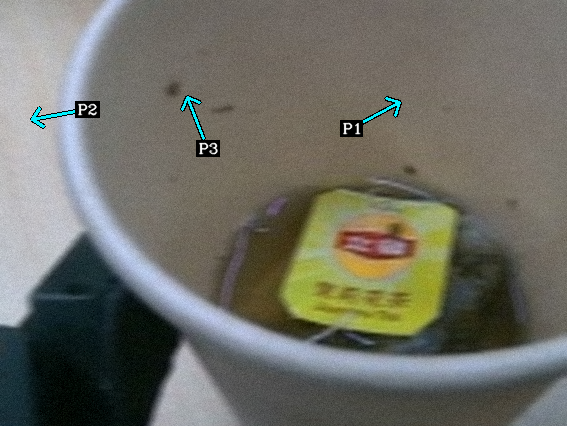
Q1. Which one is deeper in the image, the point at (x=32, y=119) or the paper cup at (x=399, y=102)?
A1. The point at (x=32, y=119) sits farther back.

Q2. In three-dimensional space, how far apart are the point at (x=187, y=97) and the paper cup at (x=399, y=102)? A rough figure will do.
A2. My estimate is 46 mm.

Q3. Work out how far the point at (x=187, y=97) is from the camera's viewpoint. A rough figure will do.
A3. Roughly 91 mm.

